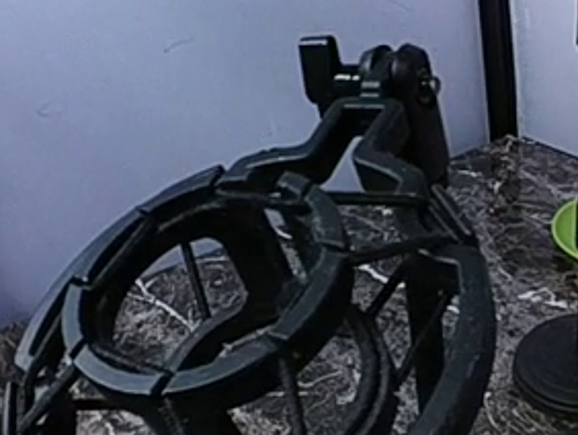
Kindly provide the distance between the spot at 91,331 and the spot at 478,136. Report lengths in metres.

About 0.884 m.

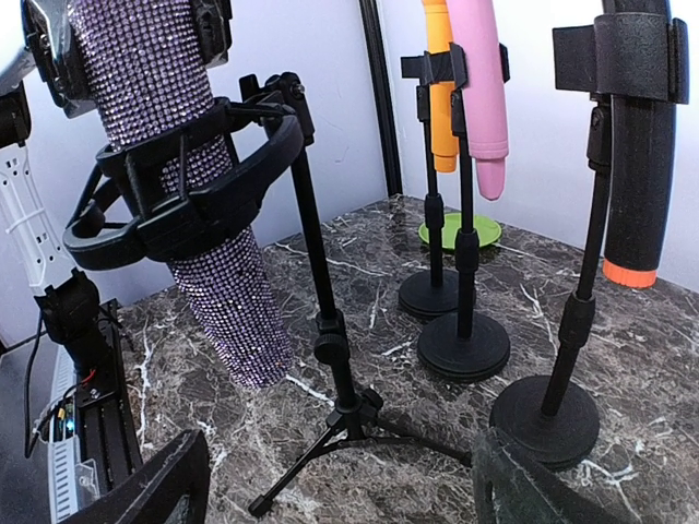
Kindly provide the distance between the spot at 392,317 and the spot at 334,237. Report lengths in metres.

About 0.299 m.

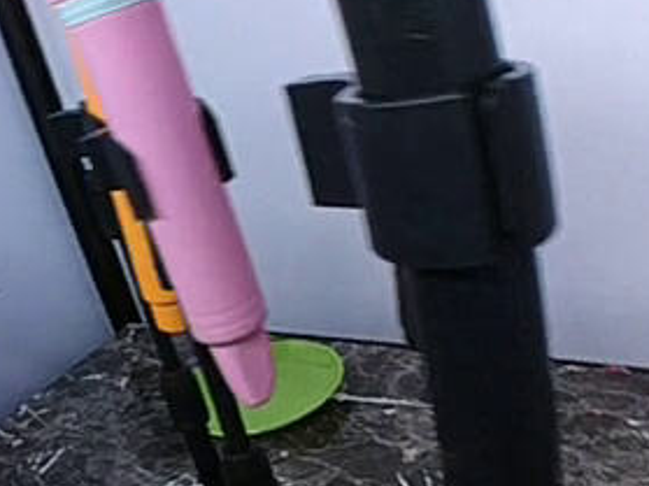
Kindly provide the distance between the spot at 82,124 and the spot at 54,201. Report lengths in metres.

About 0.562 m.

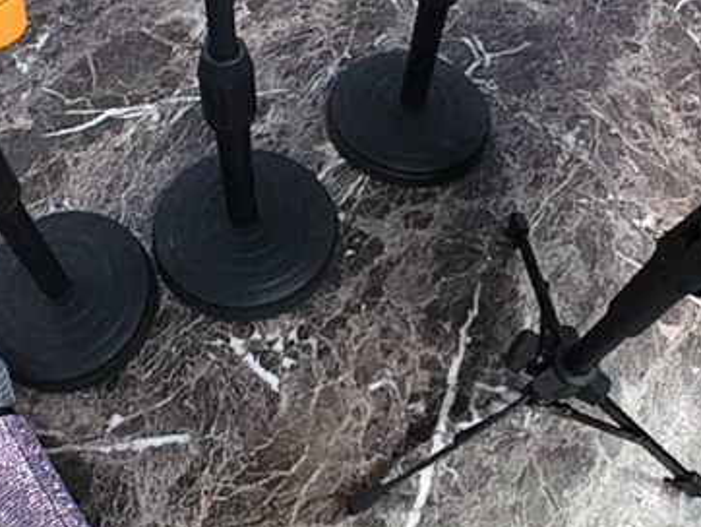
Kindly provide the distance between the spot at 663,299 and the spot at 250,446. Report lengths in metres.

About 0.216 m.

